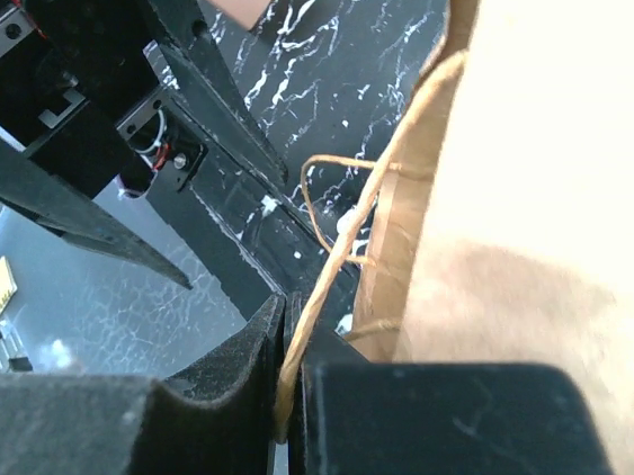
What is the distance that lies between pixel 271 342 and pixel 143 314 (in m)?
0.53

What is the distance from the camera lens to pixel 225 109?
21.0 centimetres

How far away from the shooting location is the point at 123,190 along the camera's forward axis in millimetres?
624

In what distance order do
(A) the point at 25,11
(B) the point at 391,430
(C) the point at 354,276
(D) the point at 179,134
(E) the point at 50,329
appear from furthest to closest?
1. (E) the point at 50,329
2. (D) the point at 179,134
3. (C) the point at 354,276
4. (A) the point at 25,11
5. (B) the point at 391,430

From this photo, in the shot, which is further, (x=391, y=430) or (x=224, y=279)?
(x=224, y=279)

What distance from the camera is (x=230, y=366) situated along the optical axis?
8.1 centimetres

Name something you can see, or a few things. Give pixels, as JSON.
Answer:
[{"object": "twisted paper handle", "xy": [340, 258]}]

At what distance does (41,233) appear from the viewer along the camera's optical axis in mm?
739

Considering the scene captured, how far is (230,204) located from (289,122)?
116 mm

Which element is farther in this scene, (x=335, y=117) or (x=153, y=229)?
(x=153, y=229)

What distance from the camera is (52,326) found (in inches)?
27.10

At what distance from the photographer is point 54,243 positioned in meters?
0.71

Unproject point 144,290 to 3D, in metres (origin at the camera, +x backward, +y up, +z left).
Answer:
(-0.576, -0.070, 0.226)

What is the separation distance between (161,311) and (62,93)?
0.40 metres

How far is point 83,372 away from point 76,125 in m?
0.54

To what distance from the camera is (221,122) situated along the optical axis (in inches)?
8.81

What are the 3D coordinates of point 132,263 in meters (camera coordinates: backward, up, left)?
(-0.597, -0.036, 0.251)

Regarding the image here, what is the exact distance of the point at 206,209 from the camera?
53.1 centimetres
